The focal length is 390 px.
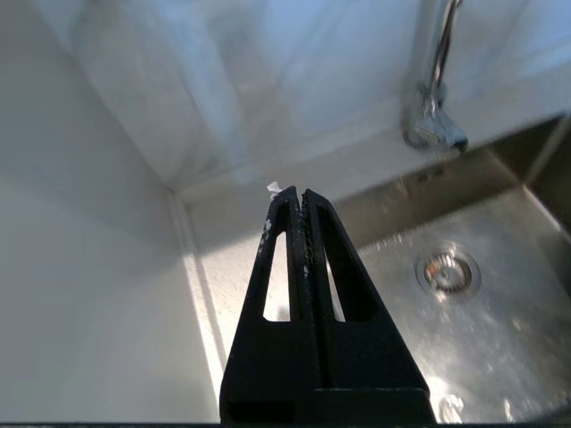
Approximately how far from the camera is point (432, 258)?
2.545ft

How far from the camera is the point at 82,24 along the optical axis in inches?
14.45

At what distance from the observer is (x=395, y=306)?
2.414 feet

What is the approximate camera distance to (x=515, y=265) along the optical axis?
0.743 meters

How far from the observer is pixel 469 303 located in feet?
2.371

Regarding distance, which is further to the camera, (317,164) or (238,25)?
(317,164)

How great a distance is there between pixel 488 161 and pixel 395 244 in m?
0.213

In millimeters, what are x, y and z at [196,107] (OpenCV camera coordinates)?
(-115, -136, 492)

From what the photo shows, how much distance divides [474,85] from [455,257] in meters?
0.318

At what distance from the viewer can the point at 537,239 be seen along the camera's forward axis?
758 mm

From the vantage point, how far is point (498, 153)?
0.671 meters

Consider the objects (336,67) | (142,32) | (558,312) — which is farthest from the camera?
(558,312)

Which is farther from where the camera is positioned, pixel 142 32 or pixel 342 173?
pixel 342 173

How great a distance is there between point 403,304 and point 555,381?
0.837 feet

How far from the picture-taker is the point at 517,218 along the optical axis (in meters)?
0.783

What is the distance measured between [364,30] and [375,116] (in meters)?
0.158

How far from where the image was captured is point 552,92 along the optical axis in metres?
0.701

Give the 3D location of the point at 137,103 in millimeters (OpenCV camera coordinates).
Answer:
(-177, -132, 455)

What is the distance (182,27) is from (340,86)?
0.235 meters

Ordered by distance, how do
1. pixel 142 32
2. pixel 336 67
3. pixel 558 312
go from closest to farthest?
pixel 142 32 → pixel 336 67 → pixel 558 312

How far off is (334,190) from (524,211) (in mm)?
430

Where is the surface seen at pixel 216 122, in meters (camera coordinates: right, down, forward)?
(-0.095, -0.123, 0.522)
